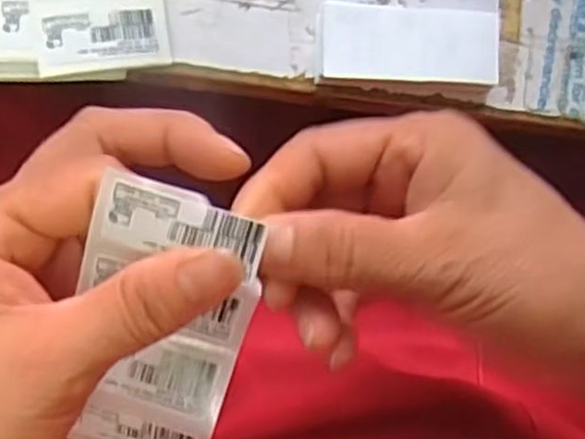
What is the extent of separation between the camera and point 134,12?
0.303 metres

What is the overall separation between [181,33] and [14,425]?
0.595 ft

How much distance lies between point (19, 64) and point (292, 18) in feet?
0.371

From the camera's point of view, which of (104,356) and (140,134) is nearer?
(104,356)

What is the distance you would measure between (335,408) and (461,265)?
0.364 feet

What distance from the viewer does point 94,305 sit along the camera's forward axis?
201 mm

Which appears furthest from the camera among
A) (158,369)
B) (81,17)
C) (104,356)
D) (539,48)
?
(539,48)

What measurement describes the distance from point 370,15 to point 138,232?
150 mm

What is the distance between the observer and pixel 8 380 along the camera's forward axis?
0.631ft

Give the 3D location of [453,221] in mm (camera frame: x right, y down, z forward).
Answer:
(46, 1, 210)

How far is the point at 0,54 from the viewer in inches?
11.63

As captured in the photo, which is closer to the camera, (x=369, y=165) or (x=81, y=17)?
(x=369, y=165)

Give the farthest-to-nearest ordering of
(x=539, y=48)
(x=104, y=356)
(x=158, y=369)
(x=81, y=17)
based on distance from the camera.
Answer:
(x=539, y=48) → (x=81, y=17) → (x=158, y=369) → (x=104, y=356)

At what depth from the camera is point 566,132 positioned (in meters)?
0.337

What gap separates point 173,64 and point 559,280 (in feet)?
0.608

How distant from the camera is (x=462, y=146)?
0.220 meters

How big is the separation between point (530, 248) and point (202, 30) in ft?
0.580

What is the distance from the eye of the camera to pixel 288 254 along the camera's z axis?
0.696 feet

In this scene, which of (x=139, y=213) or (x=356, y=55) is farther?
(x=356, y=55)

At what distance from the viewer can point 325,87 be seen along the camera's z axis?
1.064 ft

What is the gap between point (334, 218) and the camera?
8.32 inches

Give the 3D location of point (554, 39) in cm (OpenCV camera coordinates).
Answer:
(12.1, -8.3, 33.7)

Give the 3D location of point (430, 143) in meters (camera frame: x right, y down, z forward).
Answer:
(0.042, -0.023, 0.223)
